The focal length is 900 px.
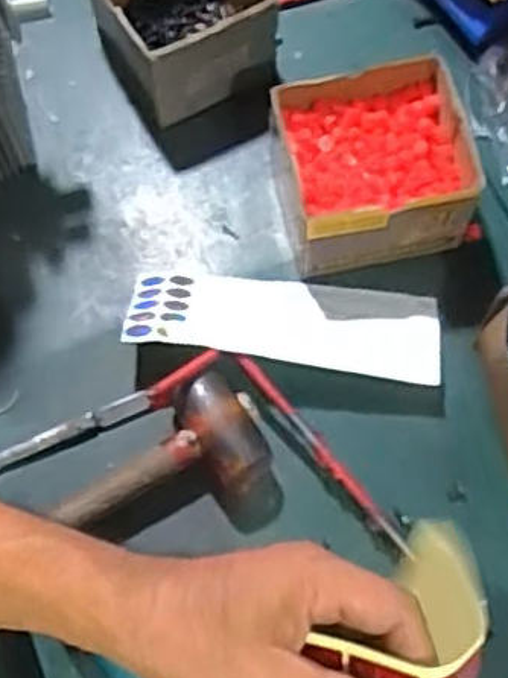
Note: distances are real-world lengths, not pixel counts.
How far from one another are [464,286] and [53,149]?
40.3cm

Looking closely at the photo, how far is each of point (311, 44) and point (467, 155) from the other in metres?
0.23

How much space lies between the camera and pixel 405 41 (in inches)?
35.50

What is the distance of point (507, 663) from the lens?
0.68m

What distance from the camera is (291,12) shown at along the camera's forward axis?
90.7 centimetres

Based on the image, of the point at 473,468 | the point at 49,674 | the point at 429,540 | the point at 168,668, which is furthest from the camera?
the point at 473,468

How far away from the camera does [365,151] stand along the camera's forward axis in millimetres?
785

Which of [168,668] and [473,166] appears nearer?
[168,668]

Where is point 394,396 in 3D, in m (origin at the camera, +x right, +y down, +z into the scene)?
(0.117, 0.048, 0.750)

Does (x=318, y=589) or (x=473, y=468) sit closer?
(x=318, y=589)

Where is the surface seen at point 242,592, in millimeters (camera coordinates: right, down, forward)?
(-5, 107, 376)

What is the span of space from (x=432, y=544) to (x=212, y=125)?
1.758 ft

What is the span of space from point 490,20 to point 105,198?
0.39m

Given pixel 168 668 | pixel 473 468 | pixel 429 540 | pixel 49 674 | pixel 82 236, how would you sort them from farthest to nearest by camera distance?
pixel 82 236 > pixel 473 468 > pixel 49 674 > pixel 429 540 > pixel 168 668

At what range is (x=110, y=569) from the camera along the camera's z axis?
380mm

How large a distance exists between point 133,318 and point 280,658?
429 mm

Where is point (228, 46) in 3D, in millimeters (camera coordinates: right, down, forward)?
(-22, -256, 807)

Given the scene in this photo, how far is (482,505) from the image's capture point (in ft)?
2.43

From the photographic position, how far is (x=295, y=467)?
75.5 centimetres

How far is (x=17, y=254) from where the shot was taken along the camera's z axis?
81.0cm

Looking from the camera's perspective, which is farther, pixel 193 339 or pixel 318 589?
pixel 193 339

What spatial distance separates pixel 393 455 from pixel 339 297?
145 millimetres

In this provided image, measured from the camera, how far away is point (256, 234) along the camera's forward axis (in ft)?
2.72
